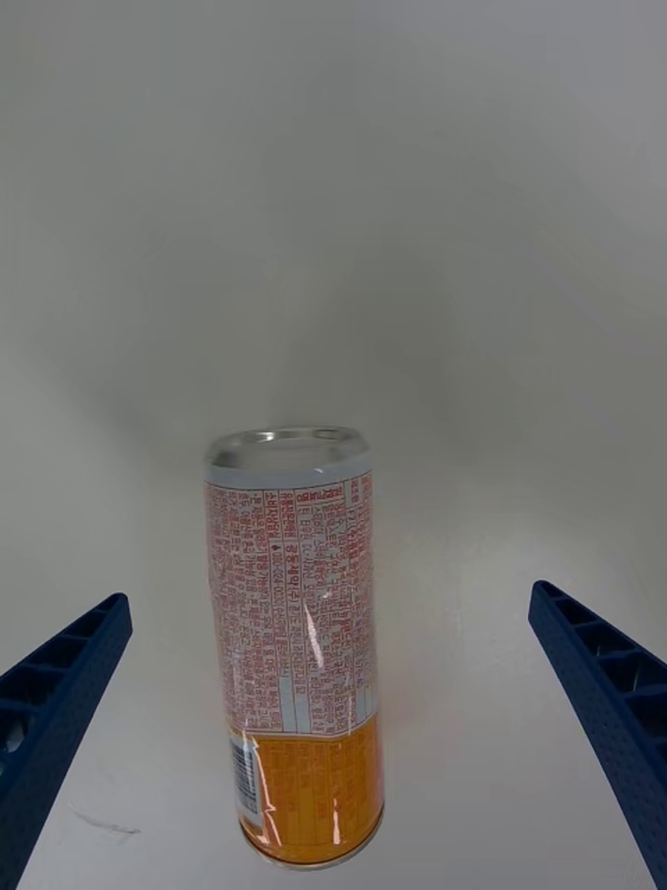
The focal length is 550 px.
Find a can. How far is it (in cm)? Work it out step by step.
Pixel: (291, 558)
Edge pixels: (218, 651), (374, 645)
Size in the image = sqrt((374 - 218)^2 + (651 - 645)^2) = 156 px
True size ≈ 4.7 cm
Depth = focal length * true size / size in the image = 550 * 4.7 / 156 = 16.6 cm
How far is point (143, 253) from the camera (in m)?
0.192
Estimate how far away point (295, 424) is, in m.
0.193
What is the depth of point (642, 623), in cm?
18.4
